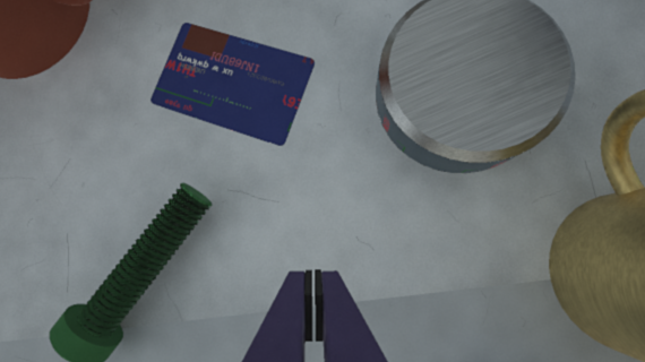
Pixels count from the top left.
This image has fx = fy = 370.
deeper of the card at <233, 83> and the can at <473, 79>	the card
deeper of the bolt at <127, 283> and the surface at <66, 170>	the surface at <66, 170>
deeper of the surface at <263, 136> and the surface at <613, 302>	the surface at <263, 136>
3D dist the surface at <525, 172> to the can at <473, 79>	6.0 cm
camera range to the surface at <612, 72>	19.8 cm
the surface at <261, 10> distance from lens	22.0 cm
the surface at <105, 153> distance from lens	21.3 cm
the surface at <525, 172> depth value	19.3 cm
